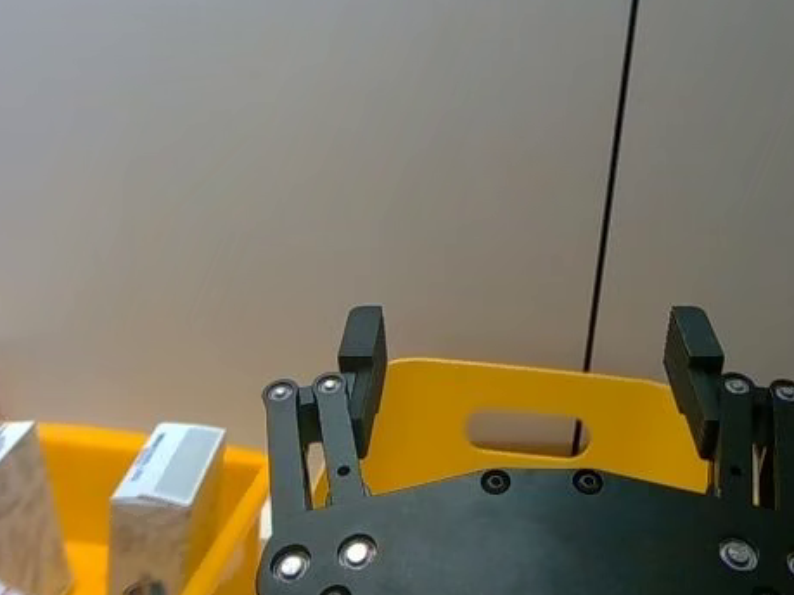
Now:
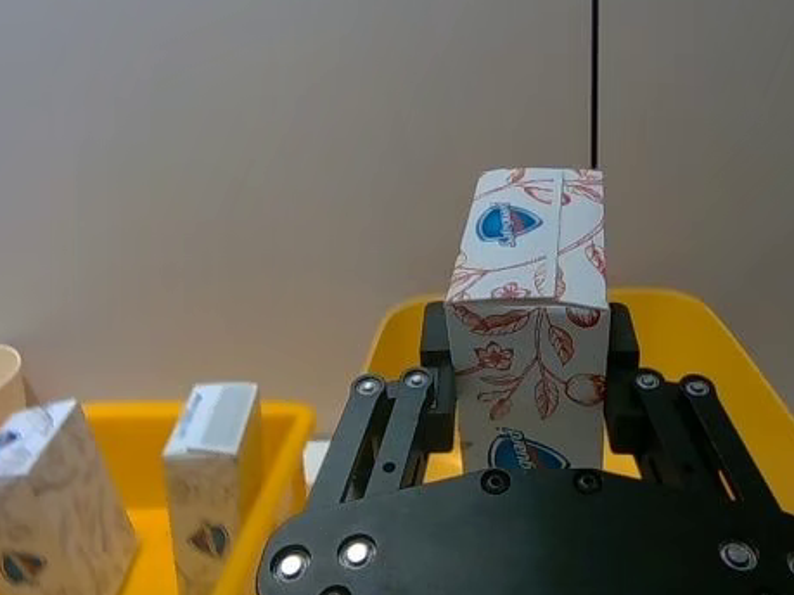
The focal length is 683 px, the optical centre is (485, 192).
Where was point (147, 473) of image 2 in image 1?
[95, 507]
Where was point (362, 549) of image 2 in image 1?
on the gripper
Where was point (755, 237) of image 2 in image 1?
[757, 341]
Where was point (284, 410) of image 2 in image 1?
[250, 459]
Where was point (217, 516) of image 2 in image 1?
[158, 571]
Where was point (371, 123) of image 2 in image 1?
[381, 173]
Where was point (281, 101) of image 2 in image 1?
[293, 139]
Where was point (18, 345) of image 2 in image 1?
out of view
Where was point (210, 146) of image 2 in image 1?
[215, 174]
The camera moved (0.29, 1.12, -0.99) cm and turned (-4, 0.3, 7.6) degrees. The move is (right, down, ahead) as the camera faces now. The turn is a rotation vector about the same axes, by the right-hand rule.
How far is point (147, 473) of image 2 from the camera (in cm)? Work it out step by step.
In image 1: (95, 507)
Lens distortion: small
With the camera's turn undone = (95, 507) rotated by (4, -0.3, -7.6) degrees = (143, 499)
Shift in y = 499 - 473 = 26 px
Pixels from centre = 499 - 192 = 307 px
Depth = (focal length * move down - pixels from centre * move ahead) / shift = (683 * 1.12 - 307 * (-0.99)) / 26 = (764.96 - (-303.93)) / 26 = 1068.89 / 26 = 41.1 cm
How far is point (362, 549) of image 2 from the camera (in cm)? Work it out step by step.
In image 1: it moves with the camera, so can't triangulate
Depth by eye ≈ 11.2 cm
